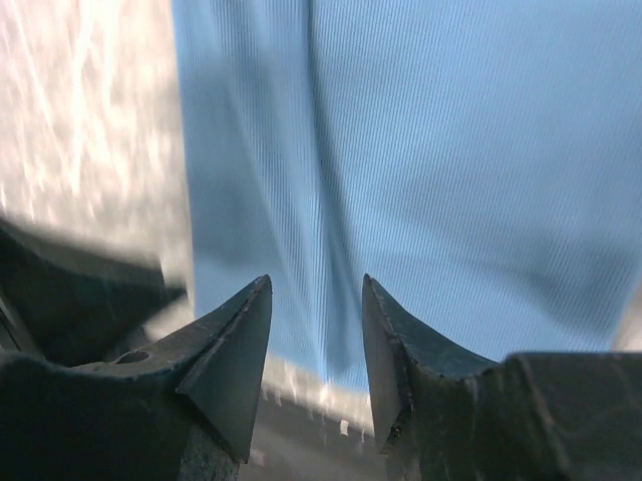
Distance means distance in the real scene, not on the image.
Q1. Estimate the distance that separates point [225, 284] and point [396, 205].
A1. Roughly 13.6 centimetres

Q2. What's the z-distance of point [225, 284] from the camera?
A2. Roughly 26.9 centimetres

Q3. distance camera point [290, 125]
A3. Roughly 20.7 centimetres

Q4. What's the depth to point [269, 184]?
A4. Roughly 22.5 centimetres

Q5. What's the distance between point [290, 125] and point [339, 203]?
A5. Roughly 4.8 centimetres

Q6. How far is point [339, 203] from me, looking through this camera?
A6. Roughly 21.0 centimetres

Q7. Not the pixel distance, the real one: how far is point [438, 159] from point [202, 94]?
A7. Roughly 14.0 centimetres

